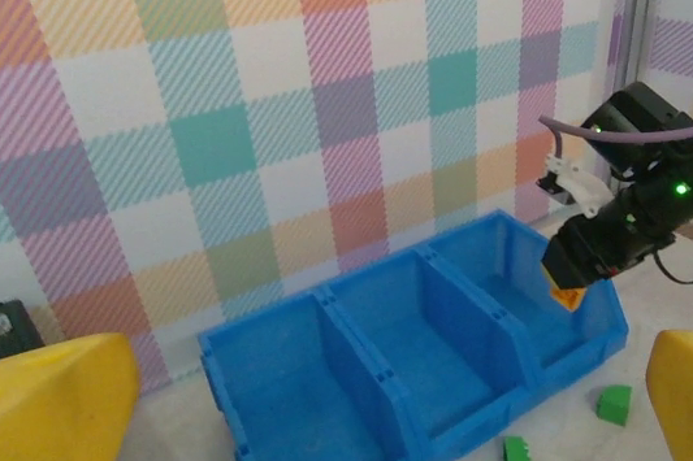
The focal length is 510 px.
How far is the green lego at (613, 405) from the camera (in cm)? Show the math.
Real span ≈ 3.9 cm
Edges: (611, 421), (616, 386)
Span in pixels = √((616 - 611)² + (421 - 386)²) = 35 px
Distance = focal length · real span / span in pixels = 510 · 3.9 / 35 = 56.8 cm
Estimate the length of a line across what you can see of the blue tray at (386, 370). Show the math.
Real span ≈ 46.2 cm
Edges: (233, 438), (608, 282)
Span in pixels = √((608 - 233)² + (438 - 282)²) = 406 px
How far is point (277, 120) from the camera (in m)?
0.635
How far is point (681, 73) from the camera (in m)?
0.867
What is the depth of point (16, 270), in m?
0.542
